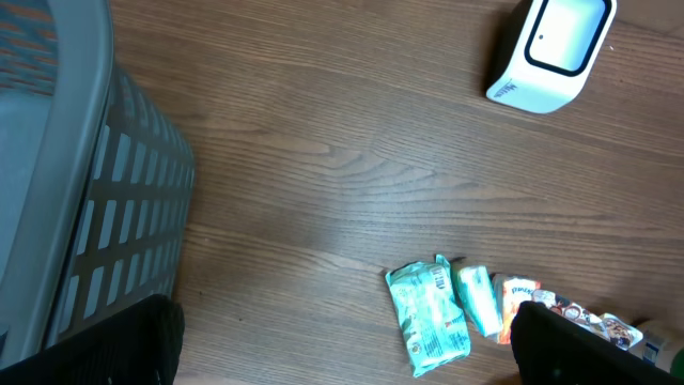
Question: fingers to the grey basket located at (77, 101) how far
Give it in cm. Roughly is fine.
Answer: approximately 12cm

